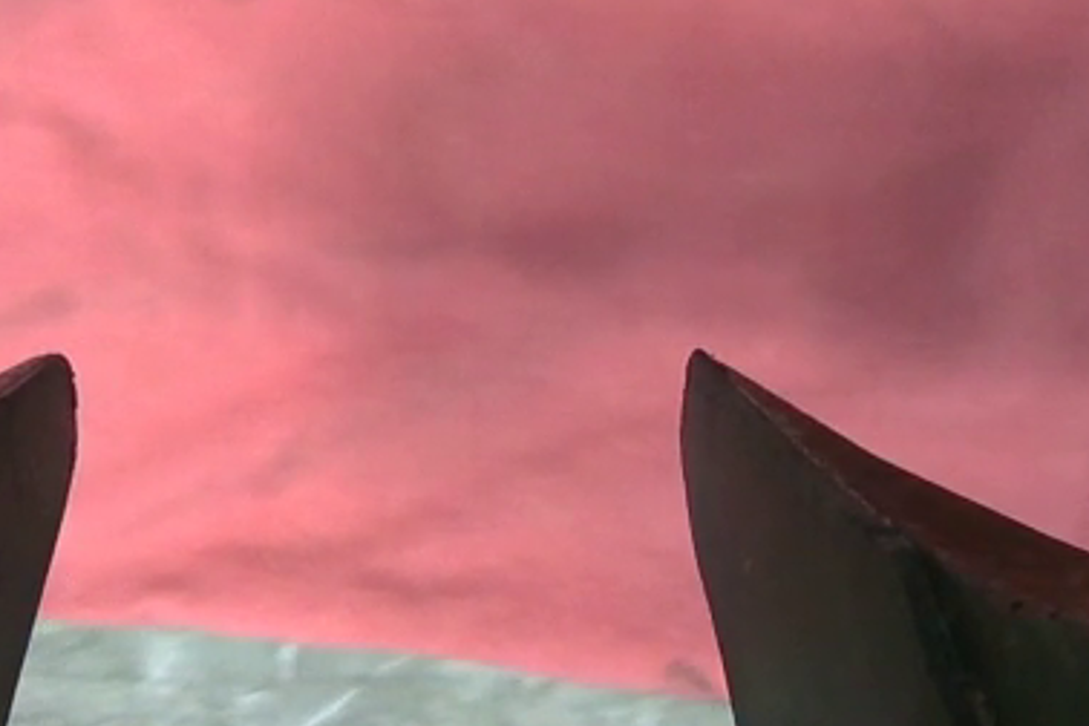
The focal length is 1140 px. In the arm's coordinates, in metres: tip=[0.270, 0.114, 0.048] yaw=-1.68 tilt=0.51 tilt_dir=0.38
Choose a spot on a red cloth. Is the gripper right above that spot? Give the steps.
Red cloth: pixel (361, 4)
Spot straight below the gripper: (441, 264)
Offset right in the image ~ -0.013 m
Offset up in the image ~ 0.041 m
Image right, in the arm's axes = (cos(yaw), sin(yaw)) = (cos(-1.68), sin(-1.68)) = (-0.109, -0.994)
Image up, in the arm's axes = (-sin(yaw), cos(yaw)) = (0.994, -0.109)
Move = offset right * image right + offset up * image up = -0.013 * (-0.109, -0.994) + 0.041 * (0.994, -0.109) = (0.042, 0.008) m
Goal = tip + move = (0.270, 0.114) + (0.042, 0.008) = (0.312, 0.122) m
Distance to move = sqrt(0.042**2 + 0.008**2) = 0.043 m
Lined up (within 0.02 m)? 0.043 >= 0.02, so no
